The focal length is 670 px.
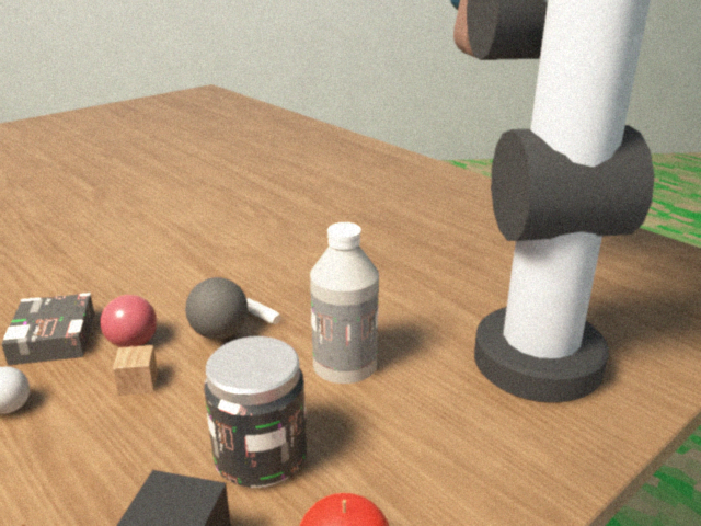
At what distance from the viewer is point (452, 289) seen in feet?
2.690

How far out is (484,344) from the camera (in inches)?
25.96

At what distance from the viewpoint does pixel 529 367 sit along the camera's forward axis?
62.5cm

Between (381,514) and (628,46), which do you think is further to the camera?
(628,46)

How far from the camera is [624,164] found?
0.549 meters

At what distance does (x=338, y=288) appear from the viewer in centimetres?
60.9

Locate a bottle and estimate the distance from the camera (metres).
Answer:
(344, 309), 0.618 metres

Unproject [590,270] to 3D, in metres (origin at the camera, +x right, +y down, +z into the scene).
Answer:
(0.218, 0.006, 0.604)

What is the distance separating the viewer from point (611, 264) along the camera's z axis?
87.7 centimetres

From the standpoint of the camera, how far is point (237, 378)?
0.506 meters

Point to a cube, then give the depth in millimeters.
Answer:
[135, 370], 632 millimeters

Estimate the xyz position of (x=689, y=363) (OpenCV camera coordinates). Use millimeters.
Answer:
(350, 104, 689)

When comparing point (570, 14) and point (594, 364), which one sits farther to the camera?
point (594, 364)

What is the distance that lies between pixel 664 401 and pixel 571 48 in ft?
1.139

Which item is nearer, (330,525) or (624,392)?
(330,525)

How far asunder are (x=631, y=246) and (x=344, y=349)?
49.9cm

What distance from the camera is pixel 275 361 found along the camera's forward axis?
52.5 cm

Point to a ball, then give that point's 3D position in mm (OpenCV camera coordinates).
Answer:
[128, 321], at (-226, 60, 679)

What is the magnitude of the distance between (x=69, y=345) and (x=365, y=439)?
0.326 m

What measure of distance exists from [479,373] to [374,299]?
0.457 ft
